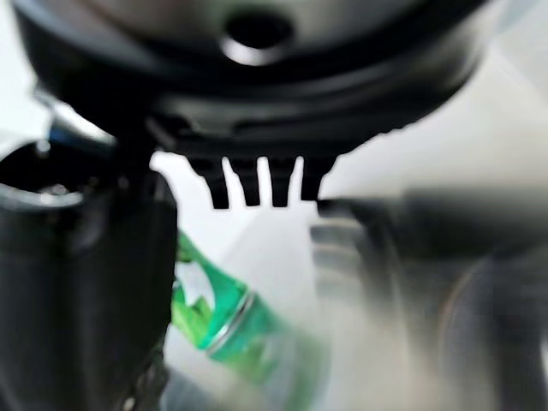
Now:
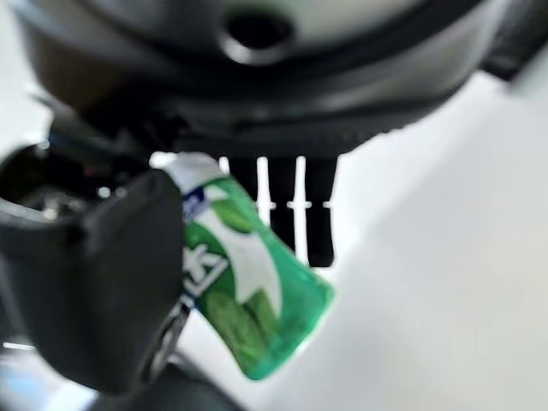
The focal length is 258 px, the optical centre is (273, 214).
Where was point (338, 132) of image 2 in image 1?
on the gripper
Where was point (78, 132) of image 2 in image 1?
on the gripper
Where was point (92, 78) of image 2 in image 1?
on the gripper
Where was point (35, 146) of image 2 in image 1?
on the gripper
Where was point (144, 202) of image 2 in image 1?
on the gripper
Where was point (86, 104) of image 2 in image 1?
on the gripper
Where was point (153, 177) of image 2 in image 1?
on the gripper
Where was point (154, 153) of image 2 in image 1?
on the gripper
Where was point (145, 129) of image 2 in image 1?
on the gripper
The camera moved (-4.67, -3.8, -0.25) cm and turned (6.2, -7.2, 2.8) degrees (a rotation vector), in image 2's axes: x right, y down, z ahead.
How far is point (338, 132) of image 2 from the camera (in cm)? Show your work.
Same point in image 1: it moves with the camera, so can't triangulate
Depth by eye ≈ 6.8 cm
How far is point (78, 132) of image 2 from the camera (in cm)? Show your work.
Same point in image 1: it moves with the camera, so can't triangulate
Depth by eye ≈ 6.2 cm
